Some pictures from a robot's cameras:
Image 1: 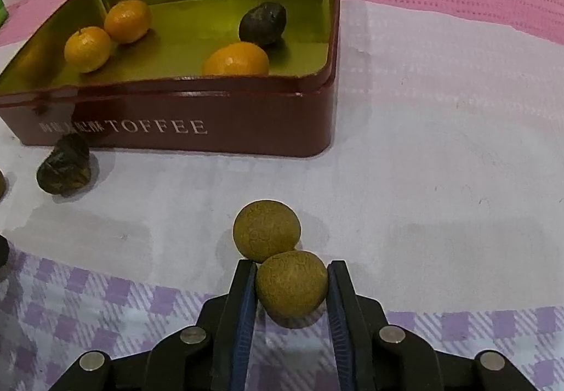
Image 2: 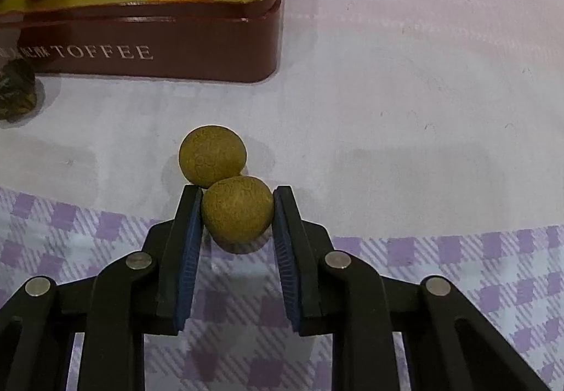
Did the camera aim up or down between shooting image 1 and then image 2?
down
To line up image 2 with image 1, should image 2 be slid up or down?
down
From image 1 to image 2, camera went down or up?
down
